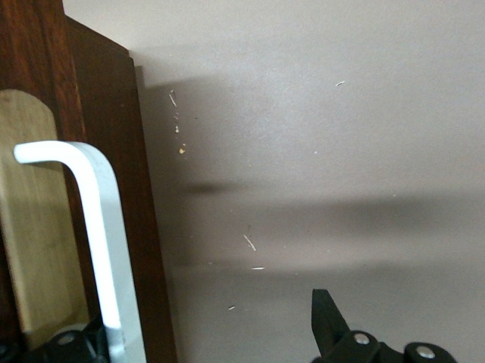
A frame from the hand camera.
What lateral and vertical jog brings the TCP onto the line toward the white handle at pixel (98, 228) (cm)? Reply in plain English.

To face the white handle at pixel (98, 228) head-on, the hand should translate 4.4 centimetres to the left and 5.1 centimetres up.

